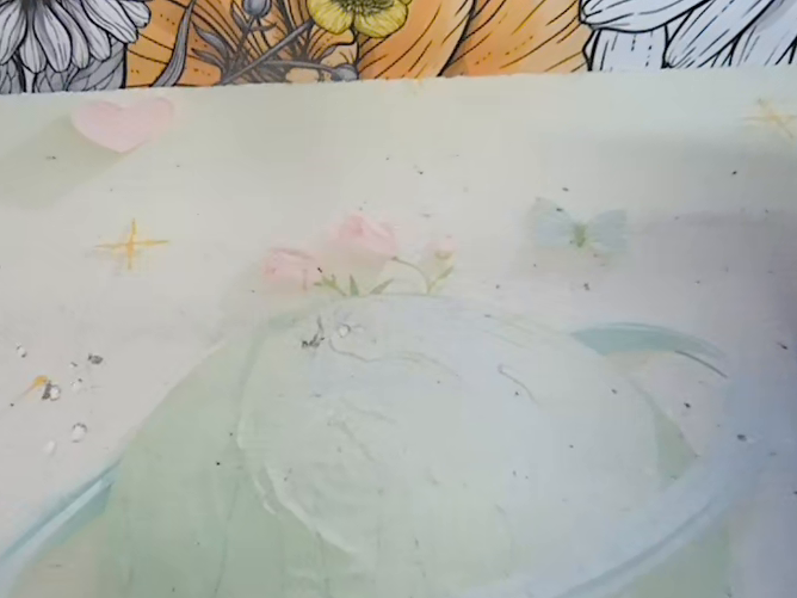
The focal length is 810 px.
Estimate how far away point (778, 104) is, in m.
0.422
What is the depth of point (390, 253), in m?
0.343
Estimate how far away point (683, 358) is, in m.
0.302
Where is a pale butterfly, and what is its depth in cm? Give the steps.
Pixel: (557, 227)
Opposite edges: (532, 223), (628, 235)
Size in the image = √((628 - 532)² + (235 - 223)²) = 97 px
Actual size ≈ 4.2 cm
Distance = focal length · actual size / size in the image = 810 · 4.2 / 97 = 35.1 cm
